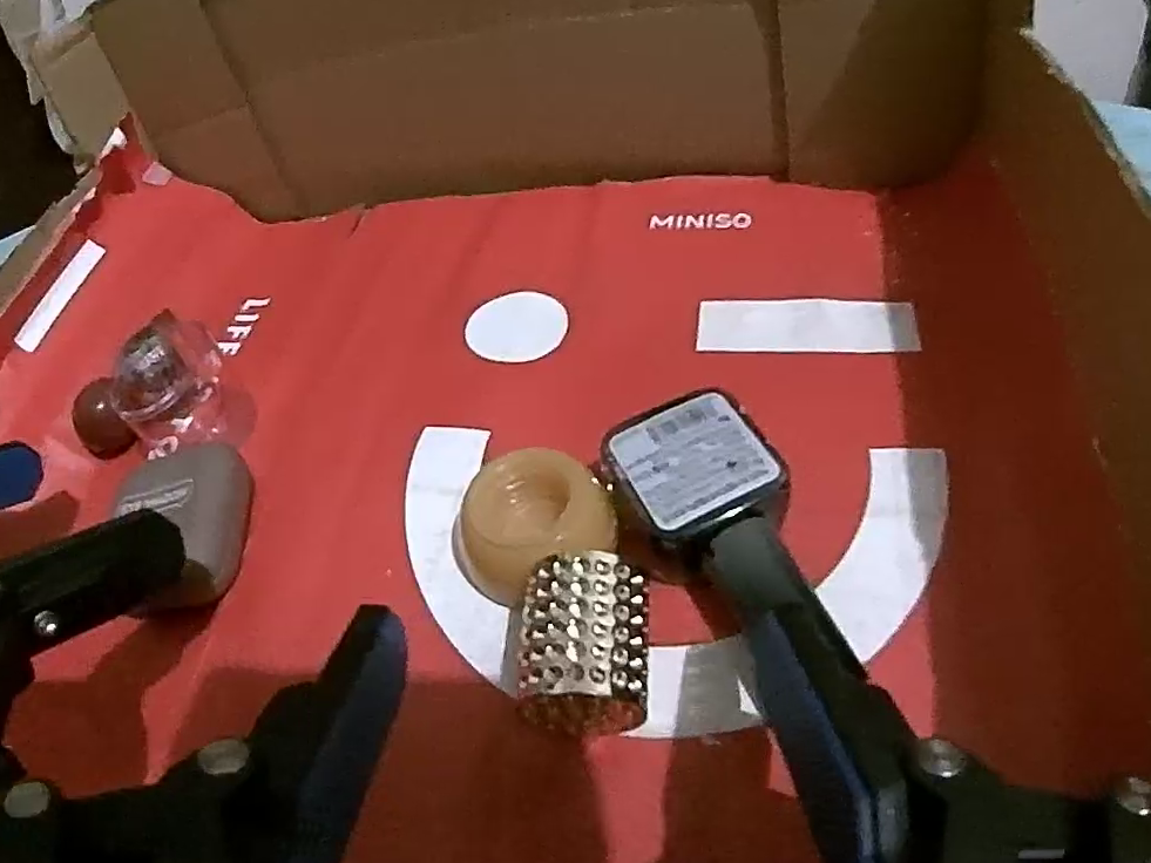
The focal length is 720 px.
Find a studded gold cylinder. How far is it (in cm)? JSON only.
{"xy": [584, 638], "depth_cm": 12.7}
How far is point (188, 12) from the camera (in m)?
0.222
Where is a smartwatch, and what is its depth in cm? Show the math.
Position in the image: (694, 471)
Endpoints: (621, 501), (764, 438)
Size in pixels = √((764 − 621)² + (501 − 438)²) = 156 px
Physical size ≈ 3.4 cm
Distance = focal length × physical size ÷ size in pixels = 720 × 3.4 ÷ 156 = 15.7 cm
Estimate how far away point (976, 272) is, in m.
0.184
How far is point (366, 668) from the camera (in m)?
0.094
